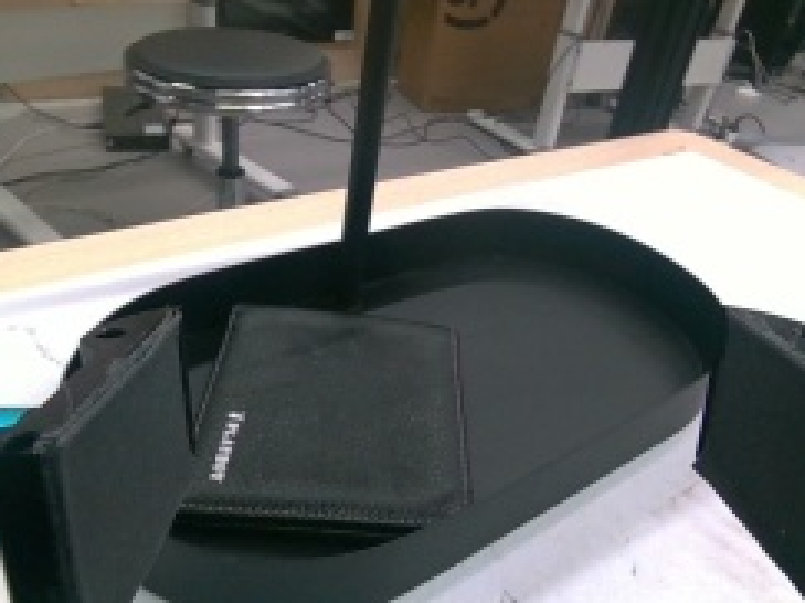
What's the actual width across the wallet?
9.2 centimeters.
the tray or the wallet nearer to camera
The wallet.
Camera-to-thin black post range?
28.8 centimeters.
